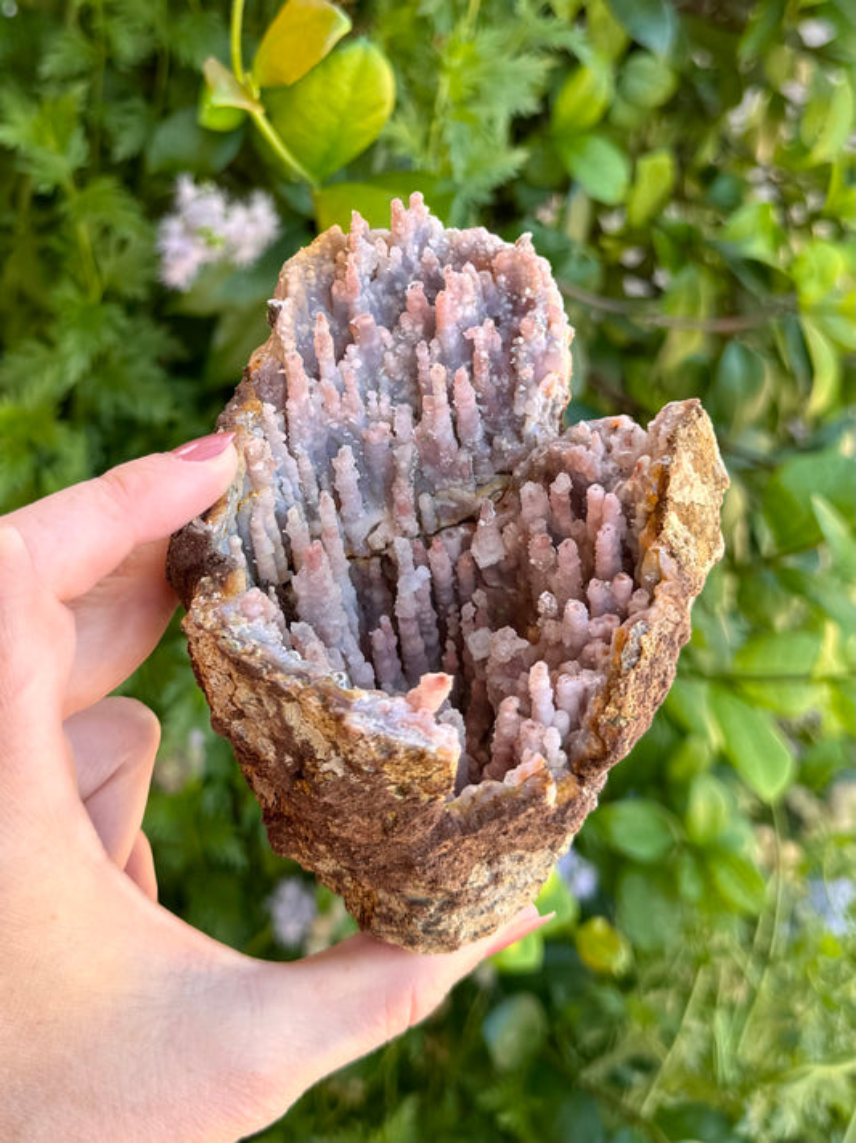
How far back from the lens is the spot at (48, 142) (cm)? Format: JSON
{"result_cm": 30.8}

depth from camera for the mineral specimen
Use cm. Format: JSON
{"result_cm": 25.1}

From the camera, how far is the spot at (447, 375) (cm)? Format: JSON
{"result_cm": 24.9}

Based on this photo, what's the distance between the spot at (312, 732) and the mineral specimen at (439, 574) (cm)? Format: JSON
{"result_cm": 4.9}

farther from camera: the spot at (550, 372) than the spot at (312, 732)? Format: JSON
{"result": true}

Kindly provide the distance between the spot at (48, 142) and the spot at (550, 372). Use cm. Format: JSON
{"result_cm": 13.2}

